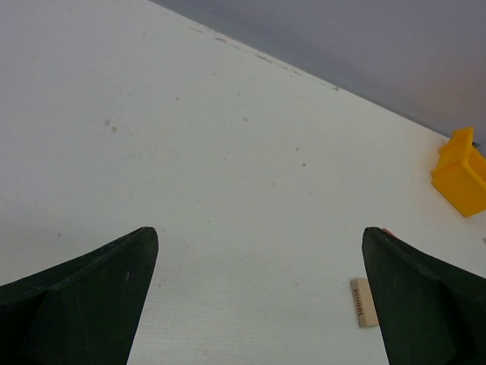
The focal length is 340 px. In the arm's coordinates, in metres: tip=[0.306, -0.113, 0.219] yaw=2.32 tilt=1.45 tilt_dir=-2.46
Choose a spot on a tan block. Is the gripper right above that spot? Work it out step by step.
Tan block: at (363, 302)
Going straight down, the gripper lands at: (149, 340)
Gap right in the image ≈ 0.251 m
Gap up in the image ≈ 0.064 m
Image right, in the arm's axes = (cos(yaw), sin(yaw)) = (cos(2.32), sin(2.32)) = (-0.681, 0.732)
Image up, in the arm's axes = (-sin(yaw), cos(yaw)) = (-0.732, -0.681)
Move = gap right × image right + gap up × image up = 0.251 × (-0.681, 0.732) + 0.064 × (-0.732, -0.681) = (-0.218, 0.140) m
Target = tip + move = (0.306, -0.113) + (-0.218, 0.140) = (0.088, 0.027) m
Distance to move = √((-0.218)² + 0.140²) = 0.259 m
Lined up (within 0.02 m)? 0.259 ≥ 0.02, so no
